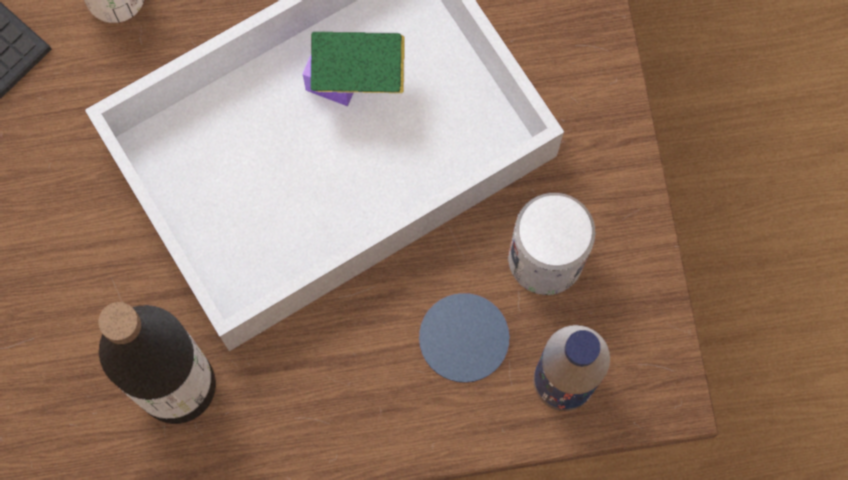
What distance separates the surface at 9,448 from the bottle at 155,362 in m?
About 0.28 m

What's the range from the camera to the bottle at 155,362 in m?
About 1.25 m

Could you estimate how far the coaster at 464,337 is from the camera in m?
About 1.47 m

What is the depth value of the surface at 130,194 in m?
About 1.51 m

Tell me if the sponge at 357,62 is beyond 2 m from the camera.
No

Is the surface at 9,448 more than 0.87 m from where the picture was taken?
Yes

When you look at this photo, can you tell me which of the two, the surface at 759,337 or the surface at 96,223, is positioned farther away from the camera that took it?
The surface at 759,337

